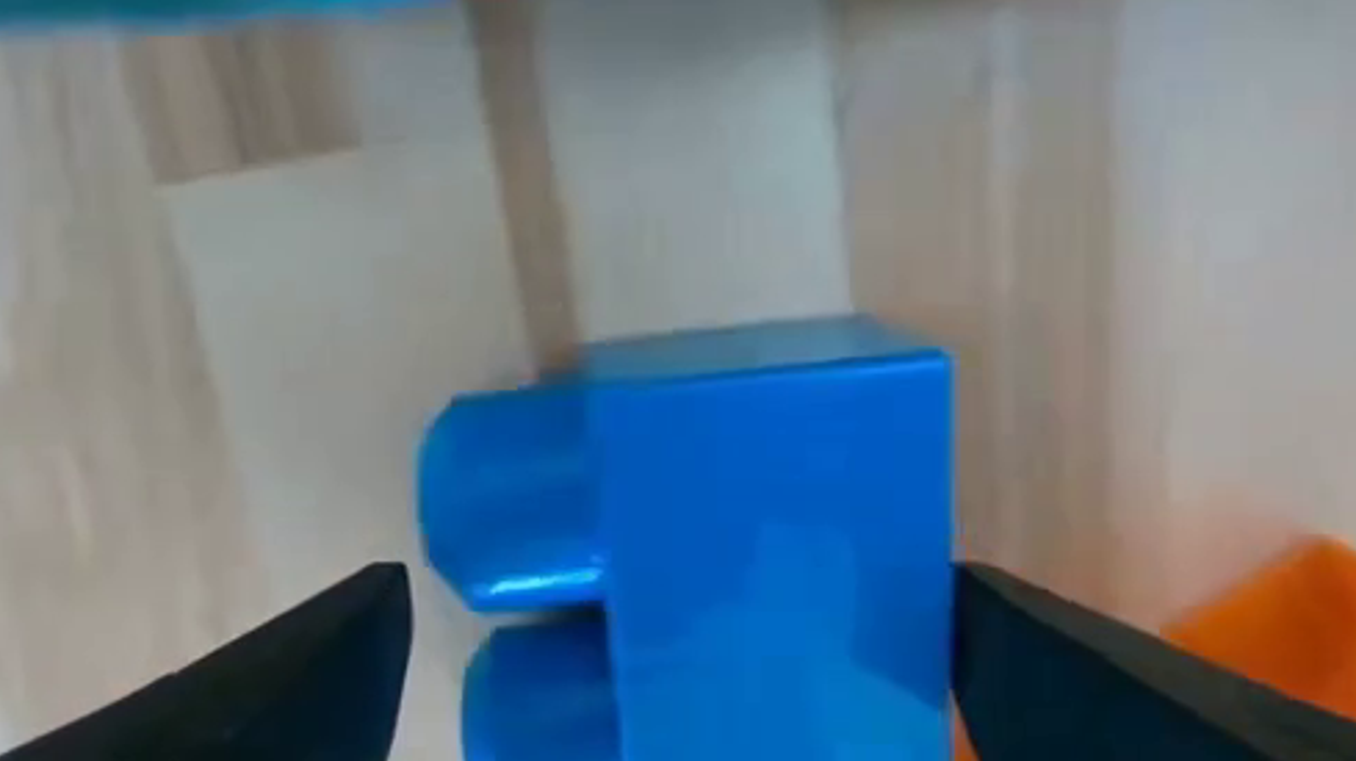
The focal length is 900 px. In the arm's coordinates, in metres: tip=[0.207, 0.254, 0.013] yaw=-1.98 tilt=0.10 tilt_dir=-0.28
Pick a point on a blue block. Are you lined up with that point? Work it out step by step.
Blue block: pixel (765, 612)
Spot straight below the gripper: (681, 600)
Gap right in the picture ≈ 0.008 m
Gap up in the picture ≈ 0.004 m
Picture right, in the arm's axes = (cos(yaw), sin(yaw)) = (cos(-1.98), sin(-1.98)) = (-0.398, -0.917)
Picture up, in the arm's axes = (-sin(yaw), cos(yaw)) = (0.917, -0.398)
Move = gap right × picture right + gap up × picture up = 0.008 × (-0.398, -0.917) + 0.004 × (0.917, -0.398) = (0.000, -0.009) m
Goal = tip + move = (0.207, 0.254) + (0.000, -0.009) = (0.207, 0.245) m
Distance to move = √(0.000² + (-0.009)²) = 0.009 m
Lined up (within 0.02 m)? 0.009 < 0.02, so yes
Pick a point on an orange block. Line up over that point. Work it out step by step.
Orange block: pixel (1332, 637)
Spot straight below the gripper: (681, 600)
Gap right in the picture ≈ 0.086 m
Gap up in the picture ≈ -0.006 m
Picture right, in the arm's axes = (cos(yaw), sin(yaw)) = (cos(-1.98), sin(-1.98)) = (-0.398, -0.917)
Picture up, in the arm's axes = (-sin(yaw), cos(yaw)) = (0.917, -0.398)
Move = gap right × picture right + gap up × picture up = 0.086 × (-0.398, -0.917) + (-0.006) × (0.917, -0.398) = (-0.040, -0.076) m
Goal = tip + move = (0.207, 0.254) + (-0.040, -0.076) = (0.167, 0.178) m
Distance to move = √((-0.040)² + (-0.076)²) = 0.086 m
Lined up to begin with (within 0.02 m)? 0.086 ≥ 0.02, so no
